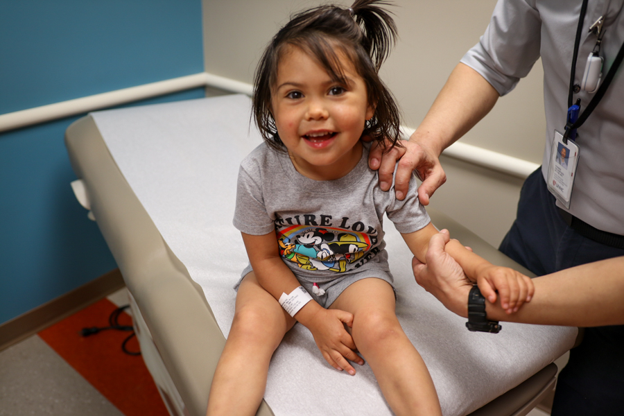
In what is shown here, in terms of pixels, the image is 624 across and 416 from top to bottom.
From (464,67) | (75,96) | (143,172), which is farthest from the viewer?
(75,96)

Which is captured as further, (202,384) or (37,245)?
(37,245)

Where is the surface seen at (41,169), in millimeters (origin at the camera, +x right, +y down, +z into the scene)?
(-905, -129, 1529)

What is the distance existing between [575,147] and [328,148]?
0.42 m

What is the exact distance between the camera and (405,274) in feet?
3.47

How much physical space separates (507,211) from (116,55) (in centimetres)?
144

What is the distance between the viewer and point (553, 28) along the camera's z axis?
78 cm

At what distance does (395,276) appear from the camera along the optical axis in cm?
105

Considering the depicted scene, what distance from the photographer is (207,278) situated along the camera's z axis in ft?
3.28

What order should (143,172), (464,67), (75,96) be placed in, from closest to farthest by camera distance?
1. (464,67)
2. (143,172)
3. (75,96)

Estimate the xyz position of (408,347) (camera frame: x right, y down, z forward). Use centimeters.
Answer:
(15, 22, 73)

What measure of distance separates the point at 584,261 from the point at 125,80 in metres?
1.60

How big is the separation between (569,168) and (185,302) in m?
0.74

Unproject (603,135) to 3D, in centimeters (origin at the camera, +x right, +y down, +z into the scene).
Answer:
(47, -12, 74)

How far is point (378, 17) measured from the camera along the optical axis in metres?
0.80

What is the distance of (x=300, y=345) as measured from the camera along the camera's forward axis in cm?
85

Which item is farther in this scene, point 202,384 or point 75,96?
point 75,96

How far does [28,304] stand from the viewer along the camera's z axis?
1626 millimetres

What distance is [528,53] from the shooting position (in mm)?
953

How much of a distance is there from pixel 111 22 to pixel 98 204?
2.58 feet

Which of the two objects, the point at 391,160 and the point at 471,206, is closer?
the point at 391,160

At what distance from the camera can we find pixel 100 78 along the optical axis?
163cm

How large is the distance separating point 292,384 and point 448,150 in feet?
3.12
